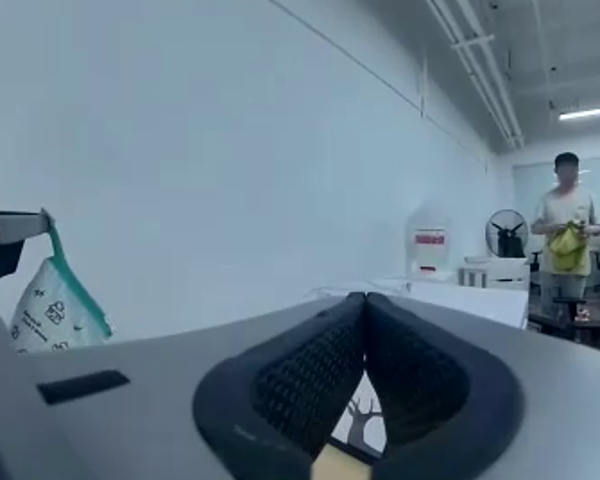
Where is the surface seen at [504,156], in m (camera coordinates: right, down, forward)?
(3.878, -1.413, 4.065)

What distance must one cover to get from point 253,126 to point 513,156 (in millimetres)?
5205

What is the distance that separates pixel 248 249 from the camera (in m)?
1.056

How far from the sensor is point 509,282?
216.4 centimetres

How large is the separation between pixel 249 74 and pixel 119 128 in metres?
0.527

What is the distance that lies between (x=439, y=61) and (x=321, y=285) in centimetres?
266.6

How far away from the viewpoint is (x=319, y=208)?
1281 millimetres

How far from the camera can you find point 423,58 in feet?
6.398

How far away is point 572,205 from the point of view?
1434 millimetres

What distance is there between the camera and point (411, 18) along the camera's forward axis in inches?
69.81

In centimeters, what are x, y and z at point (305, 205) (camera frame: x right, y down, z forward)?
(2.2, -15.3, 122.0)

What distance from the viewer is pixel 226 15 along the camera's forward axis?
2.721 ft

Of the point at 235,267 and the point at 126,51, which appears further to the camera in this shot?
the point at 235,267

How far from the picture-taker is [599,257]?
10.127 ft

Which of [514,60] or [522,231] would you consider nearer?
[514,60]

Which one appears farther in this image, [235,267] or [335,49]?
[335,49]

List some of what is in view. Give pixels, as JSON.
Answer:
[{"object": "pouch", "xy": [56, 307]}]

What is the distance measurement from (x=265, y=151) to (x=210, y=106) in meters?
0.277
